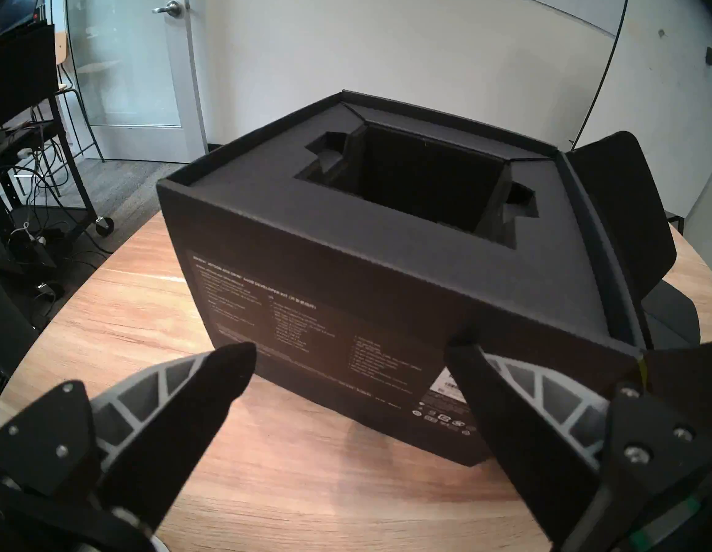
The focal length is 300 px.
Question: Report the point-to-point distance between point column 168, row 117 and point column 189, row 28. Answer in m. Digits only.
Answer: 0.60

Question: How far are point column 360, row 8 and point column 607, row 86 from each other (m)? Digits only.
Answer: 1.37

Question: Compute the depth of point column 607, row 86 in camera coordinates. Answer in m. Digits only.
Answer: 1.25

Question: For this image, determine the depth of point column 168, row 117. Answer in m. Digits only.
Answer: 1.76

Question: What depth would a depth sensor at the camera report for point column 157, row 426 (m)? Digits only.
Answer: 0.06

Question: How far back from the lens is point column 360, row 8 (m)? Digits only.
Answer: 1.35

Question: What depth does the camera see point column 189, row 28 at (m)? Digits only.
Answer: 1.37

